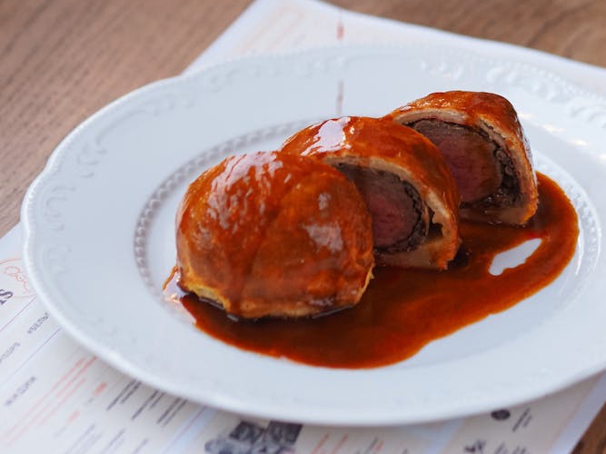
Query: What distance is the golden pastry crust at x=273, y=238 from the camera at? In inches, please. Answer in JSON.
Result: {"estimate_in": 26.8}
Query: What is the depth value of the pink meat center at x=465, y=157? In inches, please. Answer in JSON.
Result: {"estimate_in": 29.6}
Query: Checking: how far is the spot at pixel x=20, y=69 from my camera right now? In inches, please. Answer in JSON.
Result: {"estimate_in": 34.7}
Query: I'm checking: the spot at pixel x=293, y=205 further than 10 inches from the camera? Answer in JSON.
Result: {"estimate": true}
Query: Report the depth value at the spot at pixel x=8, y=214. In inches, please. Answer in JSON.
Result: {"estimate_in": 30.2}
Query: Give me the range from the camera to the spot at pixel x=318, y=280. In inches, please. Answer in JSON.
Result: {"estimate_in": 26.8}
